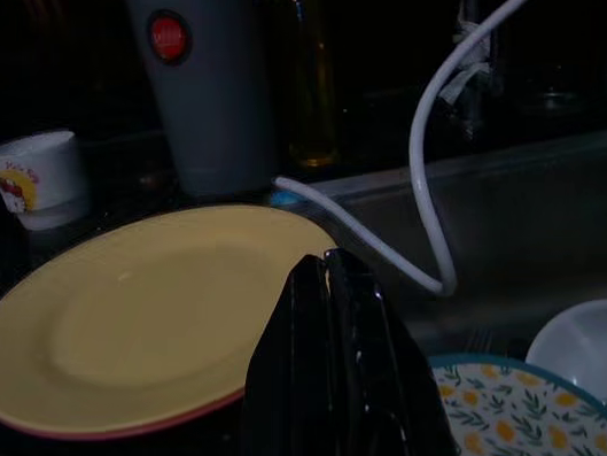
Q1. What's the 3D distance pixel (36,303) to pixel (551,194)? (in centimetres) Tell me briefly.
A1. About 52.9 cm apart.

Q2. From where this photo was taken, how far away is pixel (353,419)? (in centimetres) Tell me briefly.
A2. Maybe 6.5 cm.

Q3. Which is the more distant of pixel (49,321) and pixel (537,188)? Tell me briefly.
A3. Pixel (537,188) is the more distant one.

Q4. Depth of pixel (67,151) from the viewer? (in centimetres) Tell me briefly.
A4. The depth is 46.5 cm.

Q5. Compare the depth of pixel (262,90) and pixel (551,194); which is closer to the camera? Tell me briefly.
A5. Pixel (262,90).

Q6. Depth of pixel (36,303) from the viewer? (in centimetres) Tell me briefly.
A6. Its depth is about 30.9 cm.

